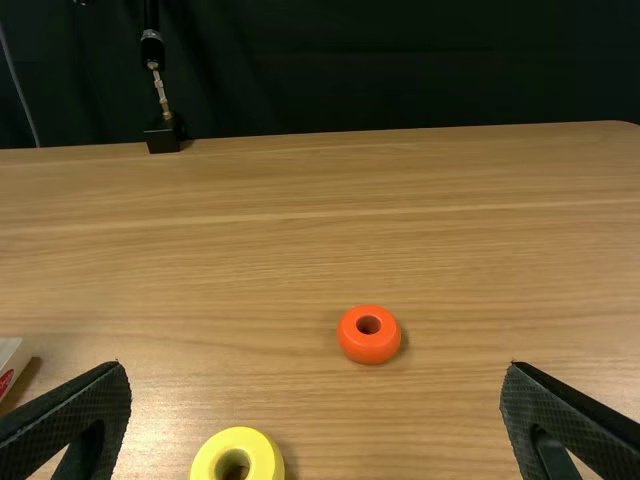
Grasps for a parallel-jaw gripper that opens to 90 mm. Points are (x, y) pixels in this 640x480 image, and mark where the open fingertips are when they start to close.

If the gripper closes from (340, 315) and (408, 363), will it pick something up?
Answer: Yes

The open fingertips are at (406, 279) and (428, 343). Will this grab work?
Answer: No

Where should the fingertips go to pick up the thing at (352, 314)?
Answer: [[323, 337], [414, 344]]

